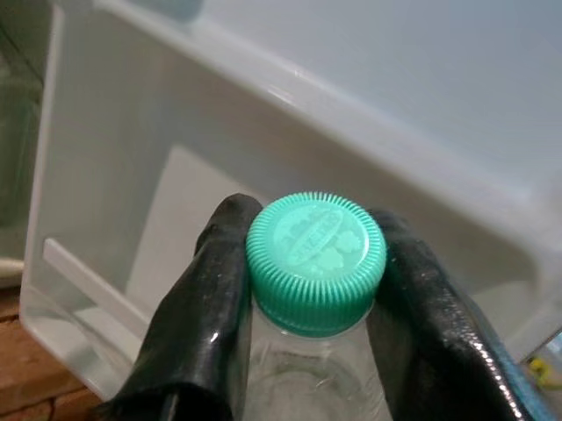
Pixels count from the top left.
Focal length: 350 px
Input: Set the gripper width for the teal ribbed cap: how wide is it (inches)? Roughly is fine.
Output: 1in.
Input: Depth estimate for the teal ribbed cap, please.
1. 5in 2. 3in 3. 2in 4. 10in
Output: 2.
